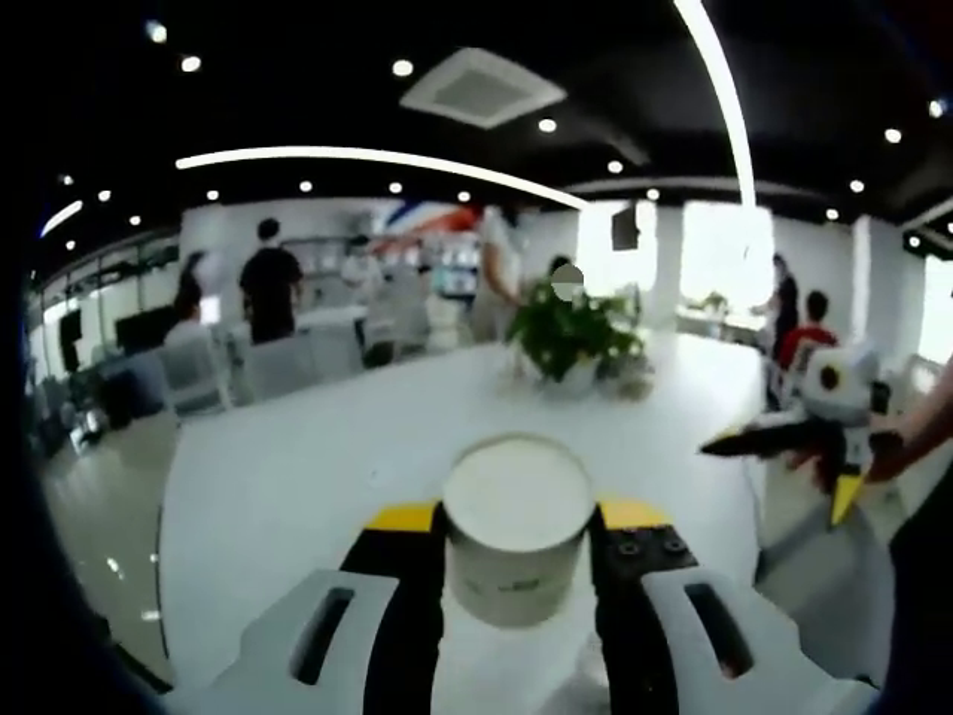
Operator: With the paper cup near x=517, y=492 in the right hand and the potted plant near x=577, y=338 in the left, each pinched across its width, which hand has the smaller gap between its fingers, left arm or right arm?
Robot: Right arm.
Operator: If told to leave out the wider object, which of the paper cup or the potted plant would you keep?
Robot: The paper cup.
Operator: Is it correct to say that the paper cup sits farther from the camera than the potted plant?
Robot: No.
